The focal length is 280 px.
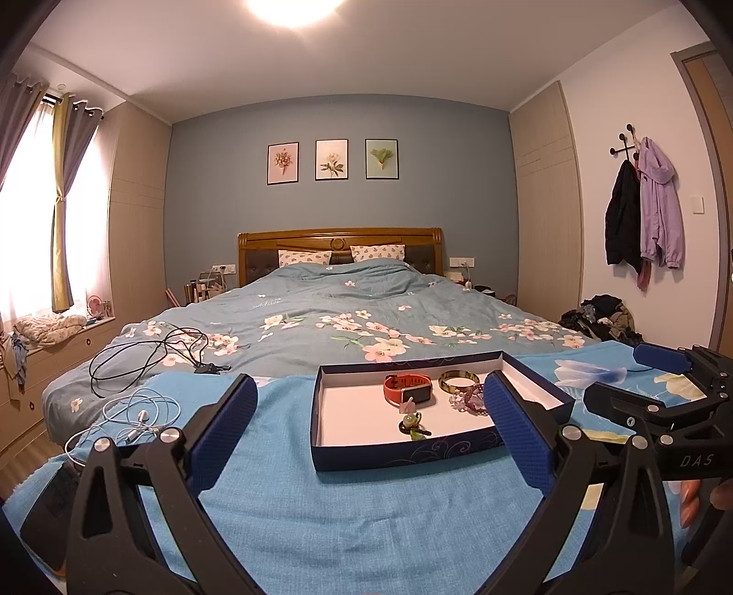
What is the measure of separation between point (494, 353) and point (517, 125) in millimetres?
2837

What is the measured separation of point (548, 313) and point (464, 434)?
7.793 feet

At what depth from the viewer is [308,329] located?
2.507ft

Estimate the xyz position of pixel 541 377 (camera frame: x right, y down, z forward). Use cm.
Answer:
(23.5, 11.4, 32.4)

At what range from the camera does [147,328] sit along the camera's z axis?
83.5 centimetres

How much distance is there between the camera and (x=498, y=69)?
1.563 metres

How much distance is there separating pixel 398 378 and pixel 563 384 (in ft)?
0.861

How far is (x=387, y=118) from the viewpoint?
2.269 meters

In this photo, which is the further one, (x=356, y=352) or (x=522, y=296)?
(x=522, y=296)

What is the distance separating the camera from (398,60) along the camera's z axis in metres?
1.645

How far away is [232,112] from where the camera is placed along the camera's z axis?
2.144m

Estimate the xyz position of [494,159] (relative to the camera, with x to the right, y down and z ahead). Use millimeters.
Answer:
(1232, -1343, 2381)

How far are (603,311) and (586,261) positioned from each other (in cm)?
50.0

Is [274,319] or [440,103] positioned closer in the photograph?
[274,319]

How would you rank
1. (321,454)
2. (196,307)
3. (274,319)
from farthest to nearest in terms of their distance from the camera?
(196,307), (274,319), (321,454)

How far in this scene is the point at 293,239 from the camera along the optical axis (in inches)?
91.40

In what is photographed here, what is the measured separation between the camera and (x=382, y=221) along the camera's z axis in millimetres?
2427
